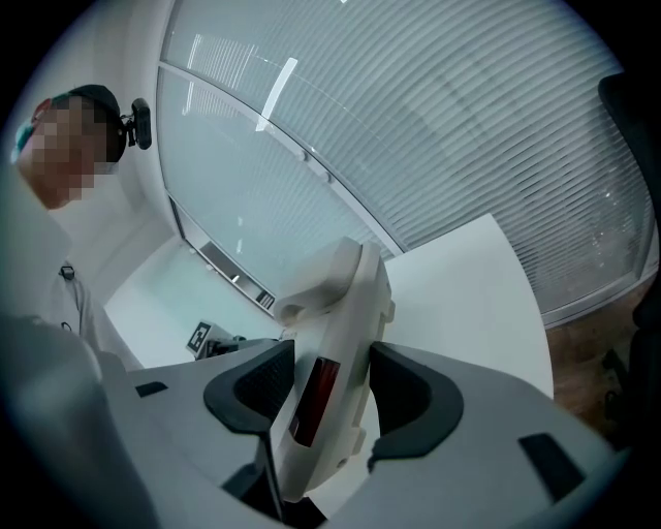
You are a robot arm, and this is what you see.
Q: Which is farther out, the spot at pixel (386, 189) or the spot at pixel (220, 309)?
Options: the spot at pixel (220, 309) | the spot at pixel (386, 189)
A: the spot at pixel (220, 309)
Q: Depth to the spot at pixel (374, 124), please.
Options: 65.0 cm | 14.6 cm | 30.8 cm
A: 30.8 cm
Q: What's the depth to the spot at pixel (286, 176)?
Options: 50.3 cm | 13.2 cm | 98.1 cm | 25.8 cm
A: 50.3 cm
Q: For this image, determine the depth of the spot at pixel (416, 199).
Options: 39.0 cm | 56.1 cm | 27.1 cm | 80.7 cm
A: 39.0 cm
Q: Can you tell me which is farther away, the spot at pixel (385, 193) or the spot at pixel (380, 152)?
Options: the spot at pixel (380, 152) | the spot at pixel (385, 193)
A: the spot at pixel (385, 193)
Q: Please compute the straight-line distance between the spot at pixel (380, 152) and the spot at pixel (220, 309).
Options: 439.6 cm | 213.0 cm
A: 213.0 cm
